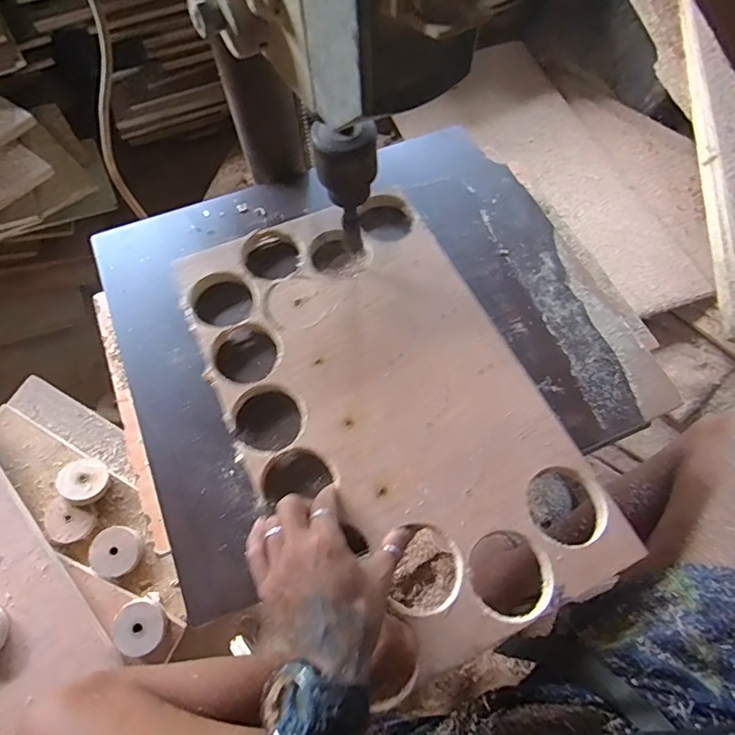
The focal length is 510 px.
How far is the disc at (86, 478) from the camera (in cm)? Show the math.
Edge pixels: (54, 481), (110, 481)
True size ≈ 7.5 cm
Size in the image = 110 - 54 = 56 px
Distance = focal length · true size / size in the image = 510 · 7.5 / 56 = 68.3 cm
